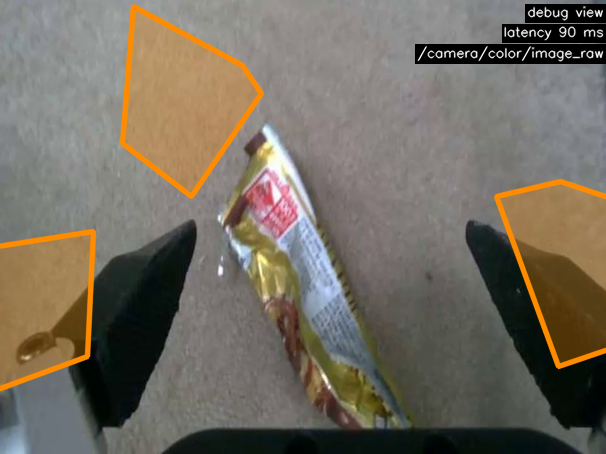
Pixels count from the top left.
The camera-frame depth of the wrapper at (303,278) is 18.3 cm.
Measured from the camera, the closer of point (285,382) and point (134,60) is point (285,382).
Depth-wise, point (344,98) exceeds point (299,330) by 5.9 cm.
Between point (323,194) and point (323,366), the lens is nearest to point (323,366).
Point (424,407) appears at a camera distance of 18.8 cm.
